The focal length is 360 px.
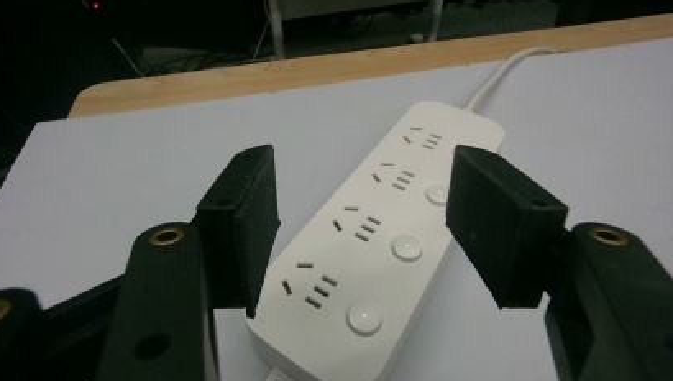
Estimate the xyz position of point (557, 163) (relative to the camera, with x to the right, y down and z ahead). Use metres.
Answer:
(0.167, -0.020, 0.267)

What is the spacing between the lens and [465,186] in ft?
0.32

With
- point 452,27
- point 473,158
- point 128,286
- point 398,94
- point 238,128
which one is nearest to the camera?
point 128,286

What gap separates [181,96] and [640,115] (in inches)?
17.12

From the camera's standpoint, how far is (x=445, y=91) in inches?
13.25

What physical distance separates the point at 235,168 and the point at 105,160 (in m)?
0.24

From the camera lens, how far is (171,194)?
0.817 feet

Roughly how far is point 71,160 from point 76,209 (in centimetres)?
6.0

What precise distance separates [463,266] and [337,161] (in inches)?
4.63

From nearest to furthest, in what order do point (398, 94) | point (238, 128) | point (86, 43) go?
point (238, 128)
point (398, 94)
point (86, 43)

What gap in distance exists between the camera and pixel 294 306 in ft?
0.52

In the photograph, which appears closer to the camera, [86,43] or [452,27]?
[86,43]

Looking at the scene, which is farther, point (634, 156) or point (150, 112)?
point (150, 112)

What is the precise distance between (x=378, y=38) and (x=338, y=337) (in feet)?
6.64

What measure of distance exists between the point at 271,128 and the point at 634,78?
1.188 feet

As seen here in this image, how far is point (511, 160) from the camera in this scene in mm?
270

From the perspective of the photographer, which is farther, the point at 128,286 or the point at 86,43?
the point at 86,43

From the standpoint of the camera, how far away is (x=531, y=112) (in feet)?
1.03

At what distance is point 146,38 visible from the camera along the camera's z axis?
5.703 ft

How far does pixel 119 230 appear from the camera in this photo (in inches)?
8.95

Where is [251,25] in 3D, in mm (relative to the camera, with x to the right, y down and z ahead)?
(-418, -817, 1757)

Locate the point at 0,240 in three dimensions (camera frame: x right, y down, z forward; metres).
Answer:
(-0.210, 0.031, 0.223)

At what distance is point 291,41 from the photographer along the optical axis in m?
1.92
